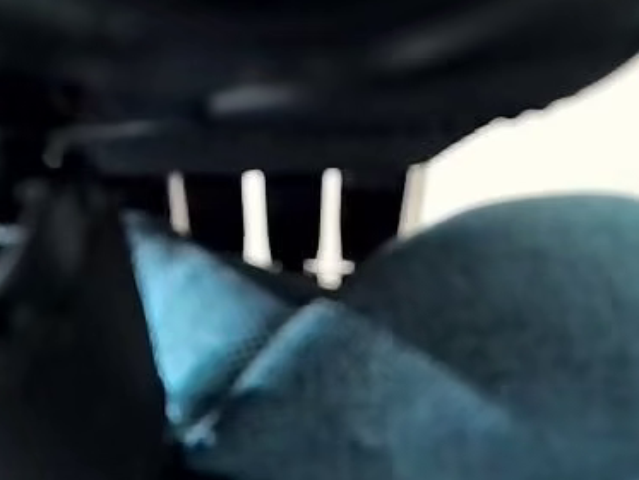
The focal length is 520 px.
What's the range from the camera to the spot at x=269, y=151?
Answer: 2.9in
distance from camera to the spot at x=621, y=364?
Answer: 3.8in
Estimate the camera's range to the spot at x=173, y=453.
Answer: 3.2in
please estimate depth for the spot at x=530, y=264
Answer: 3.7in
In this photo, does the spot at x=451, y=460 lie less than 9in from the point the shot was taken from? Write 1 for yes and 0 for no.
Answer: 1
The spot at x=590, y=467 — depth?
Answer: 3.6in
